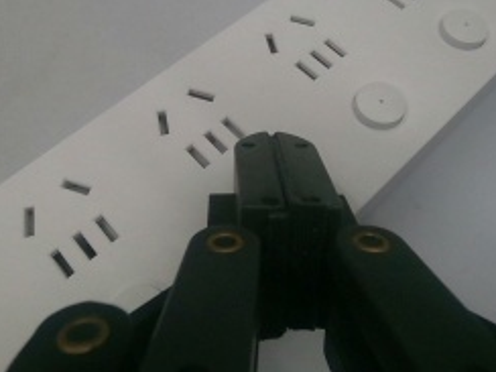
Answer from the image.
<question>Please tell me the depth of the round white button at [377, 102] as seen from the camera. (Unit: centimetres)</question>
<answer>It's roughly 12 cm from the lens.</answer>
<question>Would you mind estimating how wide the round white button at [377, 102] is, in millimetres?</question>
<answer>Probably around 14 mm.</answer>
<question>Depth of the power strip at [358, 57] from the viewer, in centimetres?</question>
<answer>Close to 13 cm.</answer>
